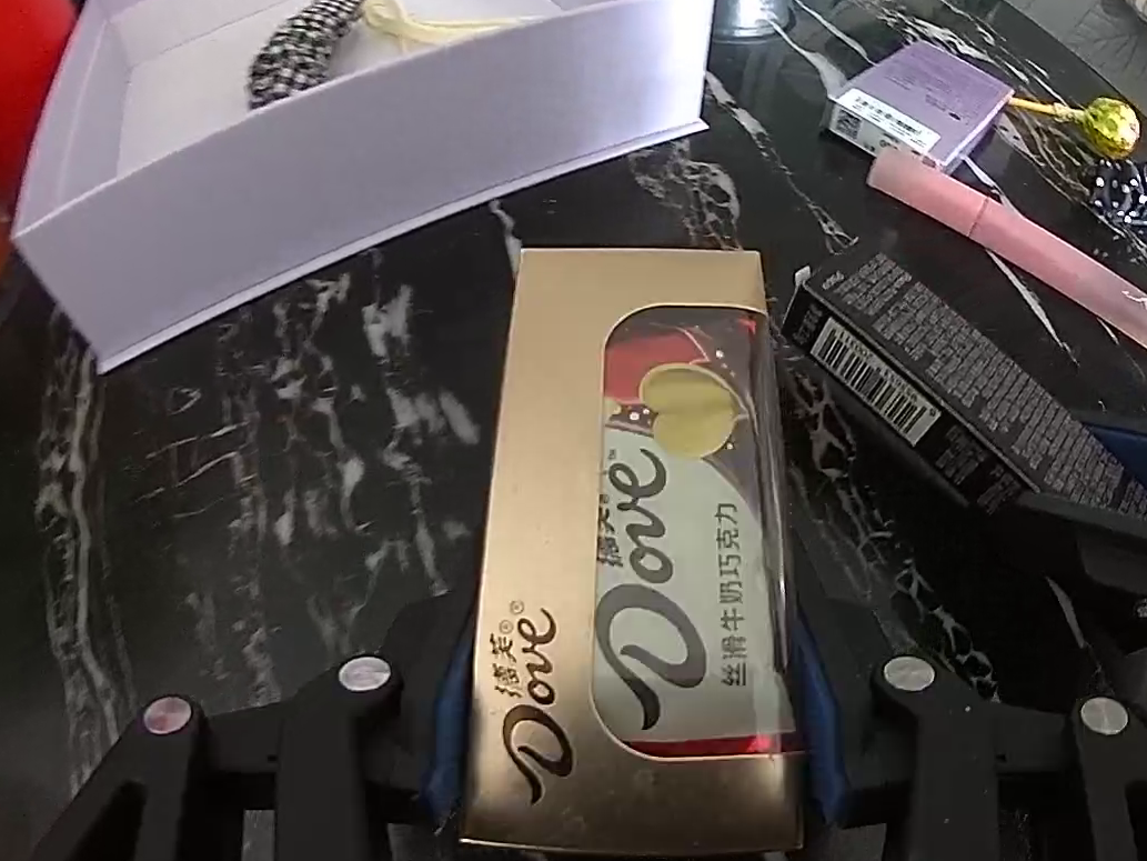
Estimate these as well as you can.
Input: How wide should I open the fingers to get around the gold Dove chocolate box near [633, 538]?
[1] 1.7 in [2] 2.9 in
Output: [1] 1.7 in
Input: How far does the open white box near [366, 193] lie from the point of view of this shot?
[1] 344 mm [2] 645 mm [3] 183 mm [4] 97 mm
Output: [3] 183 mm
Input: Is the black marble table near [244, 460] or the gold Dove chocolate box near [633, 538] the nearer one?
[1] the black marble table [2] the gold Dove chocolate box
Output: [2] the gold Dove chocolate box
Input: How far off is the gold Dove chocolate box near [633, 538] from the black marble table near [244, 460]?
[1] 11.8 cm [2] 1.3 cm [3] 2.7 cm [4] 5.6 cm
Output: [1] 11.8 cm
